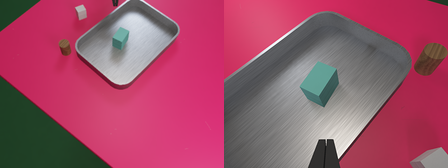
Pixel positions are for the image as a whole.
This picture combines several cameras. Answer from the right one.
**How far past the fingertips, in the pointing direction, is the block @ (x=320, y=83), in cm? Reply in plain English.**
The approach-axis offset between the TCP and the block @ (x=320, y=83) is 8.1 centimeters.

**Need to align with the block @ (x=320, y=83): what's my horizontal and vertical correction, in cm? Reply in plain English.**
For the TCP to aim directly at the block @ (x=320, y=83), the required in-plane correction is 1.1 centimeters left and 2.1 centimeters up.

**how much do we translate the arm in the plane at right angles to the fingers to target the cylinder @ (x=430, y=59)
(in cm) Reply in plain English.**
The lateral and vertical move bringing the gripper in line with the cylinder @ (x=430, y=59) is 14.3 centimeters right and 4.8 centimeters up.

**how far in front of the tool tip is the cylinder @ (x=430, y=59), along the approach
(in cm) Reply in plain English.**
Along where the gripper points, the separation between its tips and the cylinder @ (x=430, y=59) is 10.4 centimeters.

